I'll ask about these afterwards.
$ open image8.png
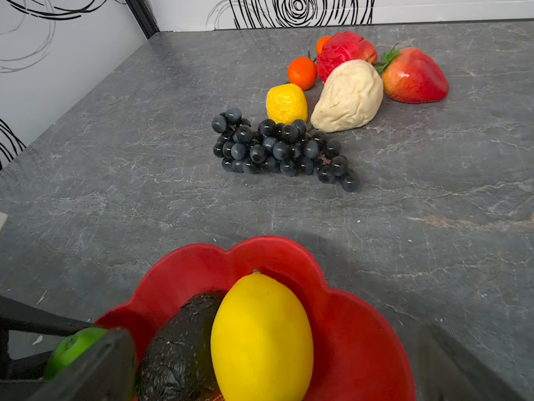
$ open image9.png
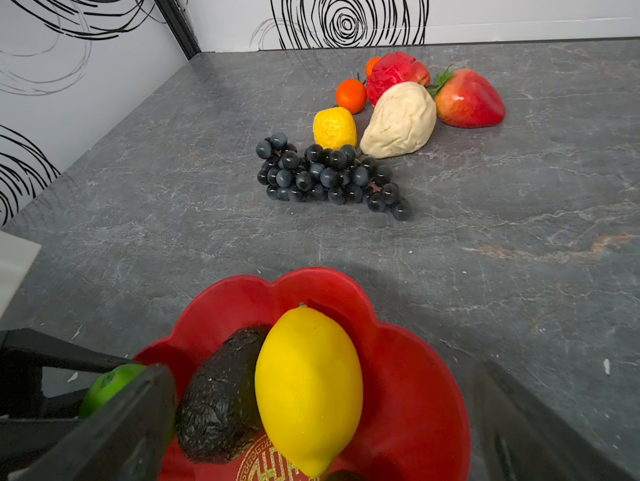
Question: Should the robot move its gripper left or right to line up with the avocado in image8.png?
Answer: left

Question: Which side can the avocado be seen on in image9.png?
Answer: left

